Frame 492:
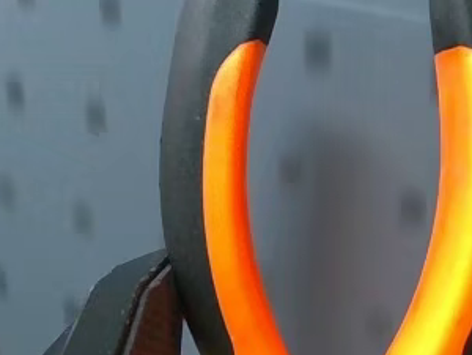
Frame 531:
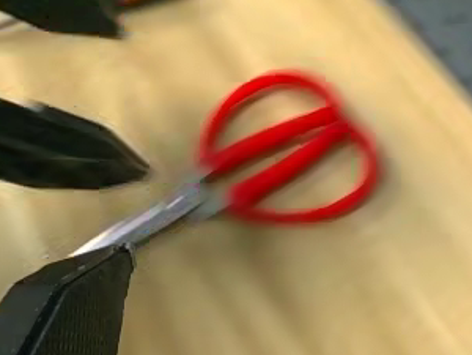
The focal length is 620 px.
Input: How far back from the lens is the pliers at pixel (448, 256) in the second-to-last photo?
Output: Roughly 8.5 centimetres from the viewpoint.
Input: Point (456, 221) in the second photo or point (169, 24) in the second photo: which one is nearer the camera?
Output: It's point (456, 221) in the second photo.
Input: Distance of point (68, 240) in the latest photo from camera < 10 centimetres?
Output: no
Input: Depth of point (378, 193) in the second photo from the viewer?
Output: Maybe 30.8 centimetres.
